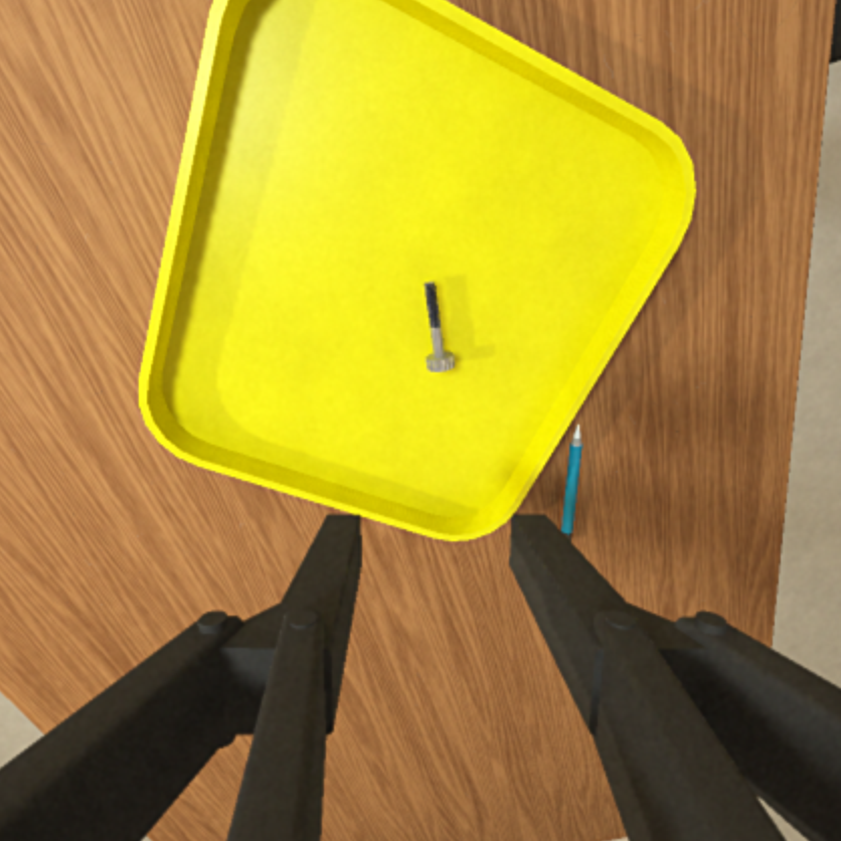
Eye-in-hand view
- How far is the pen in front of your fingers, counting only the gripper's forward direction?
- Around 228 mm
- vertical offset, wrist-cam image, gripper line to the tray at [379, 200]
- Up by 137 mm
- How big is the gap between the gripper tips and the bolt?
- Around 193 mm
- Up or down, going by the wrist camera, to point the end effector at the spot at [493, 270]?
- Up
- how far left-right is the pen relative to the hand
- Right by 124 mm
